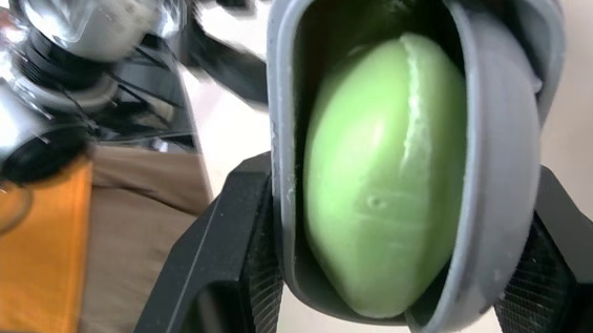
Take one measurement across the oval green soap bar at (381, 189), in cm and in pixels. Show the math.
Actual size ≈ 4.4 cm
Edges: (369, 317), (397, 38)
Apparent size = √((397 − 369)² + (317 − 38)²) = 280 px
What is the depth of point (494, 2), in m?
0.06
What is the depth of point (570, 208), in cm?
6.7
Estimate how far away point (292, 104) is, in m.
0.06
